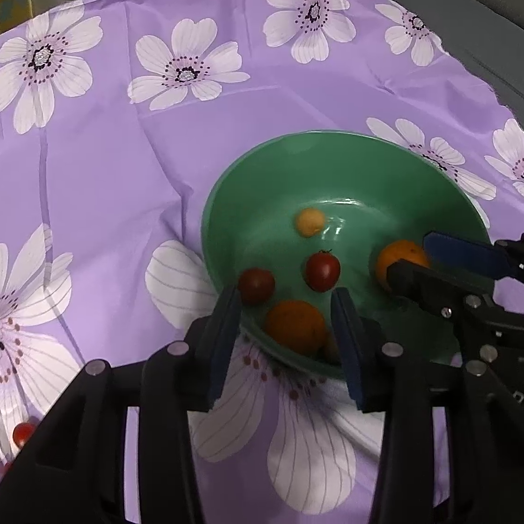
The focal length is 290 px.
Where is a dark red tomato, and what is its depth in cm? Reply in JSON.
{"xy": [323, 266], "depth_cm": 21.7}
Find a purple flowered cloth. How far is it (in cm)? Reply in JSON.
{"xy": [77, 142], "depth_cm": 32.8}
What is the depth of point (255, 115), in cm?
39.1
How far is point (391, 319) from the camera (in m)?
0.21
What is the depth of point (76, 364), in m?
0.16
